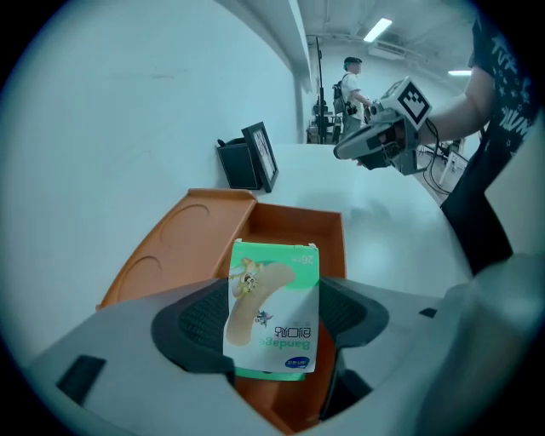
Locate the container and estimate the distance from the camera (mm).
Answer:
(196, 238), 158 mm

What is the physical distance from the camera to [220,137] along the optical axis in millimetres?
297

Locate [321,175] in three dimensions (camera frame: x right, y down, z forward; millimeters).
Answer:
(155, -136, 393)

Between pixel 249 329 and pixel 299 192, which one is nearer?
pixel 249 329

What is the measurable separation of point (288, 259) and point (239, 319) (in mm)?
58

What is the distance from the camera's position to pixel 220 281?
0.264ft

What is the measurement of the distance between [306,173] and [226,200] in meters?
0.301

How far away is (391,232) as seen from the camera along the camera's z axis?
0.218 metres

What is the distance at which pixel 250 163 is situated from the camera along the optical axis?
0.981ft

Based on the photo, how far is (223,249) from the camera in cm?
14.5

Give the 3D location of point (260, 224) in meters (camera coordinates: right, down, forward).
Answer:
(-0.025, 0.013, 0.236)

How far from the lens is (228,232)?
0.162 meters

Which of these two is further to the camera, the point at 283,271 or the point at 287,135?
the point at 287,135

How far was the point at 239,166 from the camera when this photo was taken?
0.316 m

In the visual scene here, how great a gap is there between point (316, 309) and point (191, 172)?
0.304 meters

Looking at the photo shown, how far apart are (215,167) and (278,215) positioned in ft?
0.736

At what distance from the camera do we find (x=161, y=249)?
14.5 cm

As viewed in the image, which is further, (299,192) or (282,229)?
(299,192)
